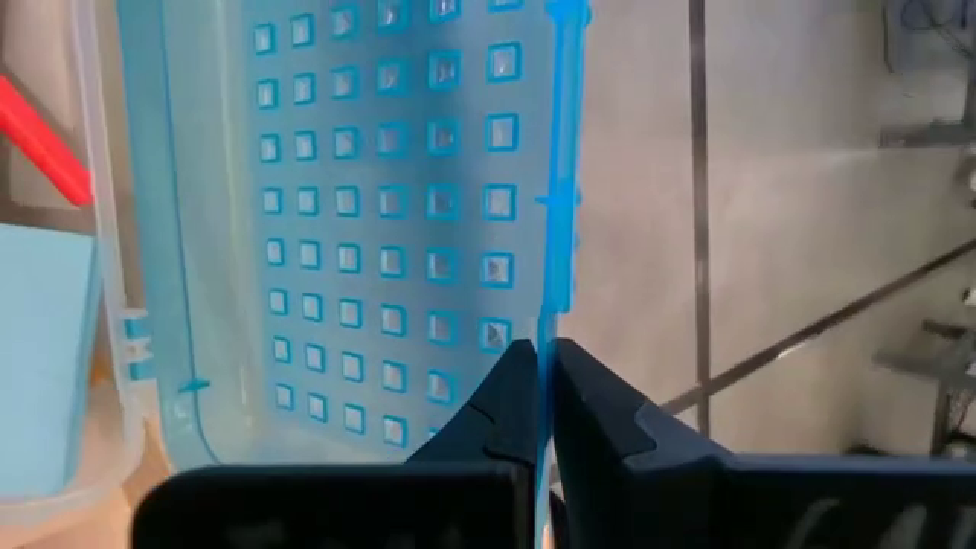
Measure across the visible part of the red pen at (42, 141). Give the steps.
True span ≈ 1.1 cm
Edge pixels: (26, 157), (54, 131)
Span in the image = √((54 − 26)² + (157 − 131)²) = 38 px
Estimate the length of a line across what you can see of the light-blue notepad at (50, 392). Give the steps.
True span ≈ 8.5 cm
Edge pixels: (50, 231), (50, 494)
Span in the image = 494 − 231 = 263 px
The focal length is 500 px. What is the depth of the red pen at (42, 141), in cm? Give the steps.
Depth = focal length × true span / span in the image = 500 × 1.1 / 38 = 14.5 cm
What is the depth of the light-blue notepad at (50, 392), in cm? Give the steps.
Depth = focal length × true span / span in the image = 500 × 8.5 / 263 = 16.2 cm
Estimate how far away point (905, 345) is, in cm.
246.2
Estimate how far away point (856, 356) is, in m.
2.217
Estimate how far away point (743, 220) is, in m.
1.627
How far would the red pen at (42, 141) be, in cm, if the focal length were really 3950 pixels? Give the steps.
Depth = focal length × true span / span in the image = 3950 × 1.1 / 38 = 114.3 cm
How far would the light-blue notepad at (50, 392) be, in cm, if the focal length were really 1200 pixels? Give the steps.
Depth = focal length × true span / span in the image = 1200 × 8.5 / 263 = 38.8 cm
